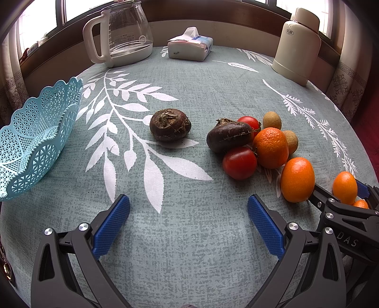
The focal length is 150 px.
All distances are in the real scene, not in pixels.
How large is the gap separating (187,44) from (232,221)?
0.353 meters

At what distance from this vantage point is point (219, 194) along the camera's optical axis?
116 millimetres

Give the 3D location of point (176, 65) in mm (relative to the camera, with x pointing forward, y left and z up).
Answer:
(265, 24, 189)

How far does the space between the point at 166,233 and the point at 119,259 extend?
0.043 metres

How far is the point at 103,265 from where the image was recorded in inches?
2.86

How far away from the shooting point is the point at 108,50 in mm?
254

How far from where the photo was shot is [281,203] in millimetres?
110

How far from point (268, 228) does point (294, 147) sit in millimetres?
100

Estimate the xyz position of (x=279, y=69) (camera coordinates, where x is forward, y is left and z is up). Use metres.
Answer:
(0.305, -0.262, 0.247)

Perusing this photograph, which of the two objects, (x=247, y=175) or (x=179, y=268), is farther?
(x=247, y=175)

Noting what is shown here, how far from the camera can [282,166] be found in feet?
0.432

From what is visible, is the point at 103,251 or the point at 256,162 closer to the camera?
the point at 103,251

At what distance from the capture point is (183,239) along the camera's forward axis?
0.093 metres

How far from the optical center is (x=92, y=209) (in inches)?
3.96

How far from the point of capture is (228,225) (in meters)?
0.100

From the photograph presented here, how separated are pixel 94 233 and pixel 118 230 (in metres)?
0.034

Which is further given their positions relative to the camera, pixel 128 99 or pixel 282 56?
pixel 282 56
